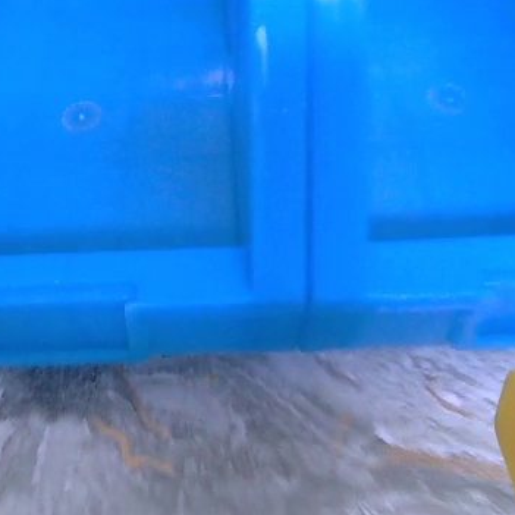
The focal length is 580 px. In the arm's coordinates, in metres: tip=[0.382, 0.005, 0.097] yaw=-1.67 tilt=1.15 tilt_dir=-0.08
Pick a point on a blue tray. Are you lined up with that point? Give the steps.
Blue tray: pixel (138, 97)
Spot straight below the gripper: (224, 509)
Gap right in the image ≈ -0.034 m
Gap up in the image ≈ 0.157 m
Image right, in the arm's axes = (cos(yaw), sin(yaw)) = (cos(-1.67), sin(-1.67)) = (-0.099, -0.995)
Image up, in the arm's axes = (-sin(yaw), cos(yaw)) = (0.995, -0.099)
Move = gap right × image right + gap up × image up = -0.034 × (-0.099, -0.995) + 0.157 × (0.995, -0.099) = (0.160, 0.018) m
Goal = tip + move = (0.382, 0.005) + (0.160, 0.018) = (0.542, 0.023) m
Distance to move = √(0.160² + 0.018²) = 0.161 m
Lined up (within 0.02 m)? 0.161 ≥ 0.02, so no
